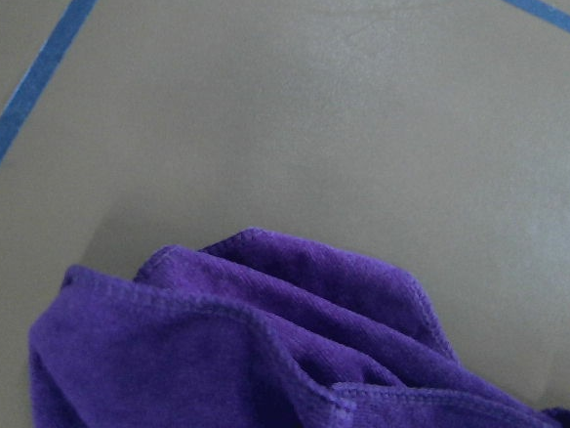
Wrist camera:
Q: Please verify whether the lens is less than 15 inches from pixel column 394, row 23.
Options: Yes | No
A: Yes
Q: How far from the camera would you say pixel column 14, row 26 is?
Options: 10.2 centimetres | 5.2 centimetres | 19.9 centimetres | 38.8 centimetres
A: 19.9 centimetres
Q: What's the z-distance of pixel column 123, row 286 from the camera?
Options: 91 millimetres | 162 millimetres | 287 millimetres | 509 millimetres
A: 162 millimetres
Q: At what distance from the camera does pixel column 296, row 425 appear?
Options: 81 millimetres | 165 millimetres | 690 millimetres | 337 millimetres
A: 165 millimetres
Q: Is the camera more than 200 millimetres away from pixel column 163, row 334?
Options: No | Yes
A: No
